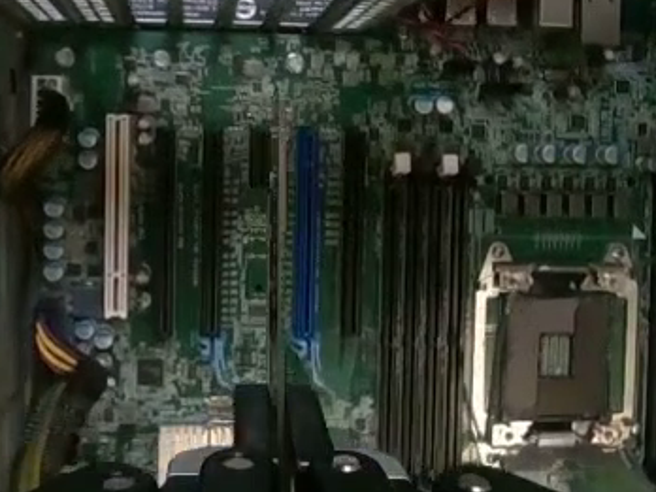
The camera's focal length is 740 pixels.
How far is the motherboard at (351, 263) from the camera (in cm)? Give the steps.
True size ≈ 27.6 cm
Edge pixels: (36, 256), (646, 270)
Apparent size = sqrt((646 - 36)^2 + (270 - 256)^2) = 610 px
Distance = focal length * true size / apparent size = 740 * 27.6 / 610 = 33.5 cm
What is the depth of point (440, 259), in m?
0.33
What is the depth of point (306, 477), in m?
0.11
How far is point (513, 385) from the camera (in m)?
0.33
